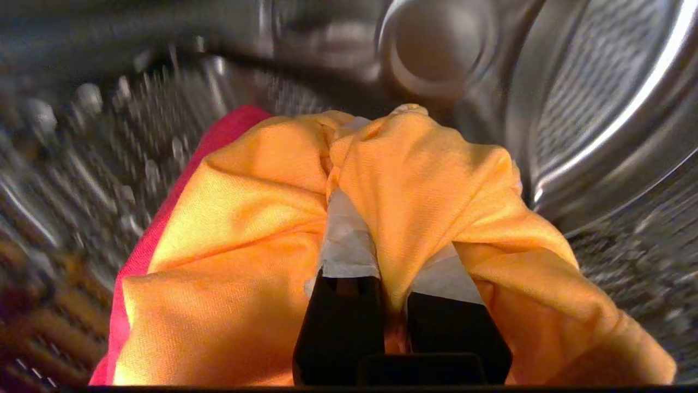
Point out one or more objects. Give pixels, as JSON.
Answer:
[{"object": "pink-red garment", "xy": [164, 218]}, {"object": "yellow garment", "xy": [262, 218]}, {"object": "perforated drum wall", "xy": [600, 82]}]

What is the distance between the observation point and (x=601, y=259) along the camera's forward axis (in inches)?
13.53
